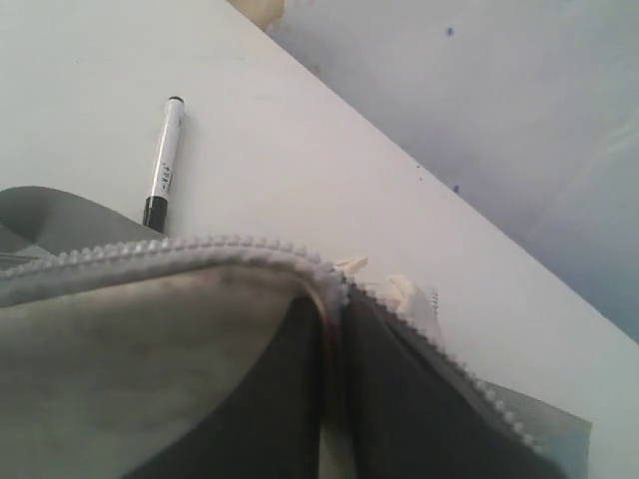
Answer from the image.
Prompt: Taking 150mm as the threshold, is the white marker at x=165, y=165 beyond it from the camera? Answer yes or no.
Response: Yes

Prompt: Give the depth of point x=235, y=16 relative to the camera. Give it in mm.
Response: 502mm

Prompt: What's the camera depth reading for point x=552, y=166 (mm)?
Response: 385mm

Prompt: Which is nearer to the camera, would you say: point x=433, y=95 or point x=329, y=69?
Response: Point x=433, y=95

